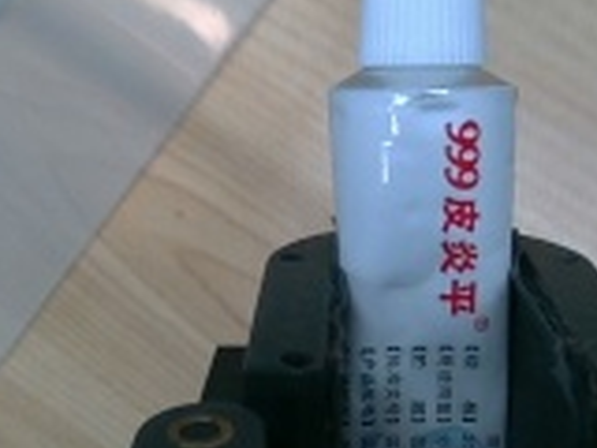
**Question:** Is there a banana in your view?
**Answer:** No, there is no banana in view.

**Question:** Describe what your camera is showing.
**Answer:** A white tube with a ribbed cap and red and dark printing sits between black gripper jaws, above a light wood-grain surface with a greyish sheet or panel at the upper left.

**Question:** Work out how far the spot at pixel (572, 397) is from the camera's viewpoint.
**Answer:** about 77 mm

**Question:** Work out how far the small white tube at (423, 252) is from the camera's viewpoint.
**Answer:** about 91 mm

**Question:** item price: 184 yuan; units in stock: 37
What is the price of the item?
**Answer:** The item costs 184 yuan.

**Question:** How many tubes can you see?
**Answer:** You can see one tube.

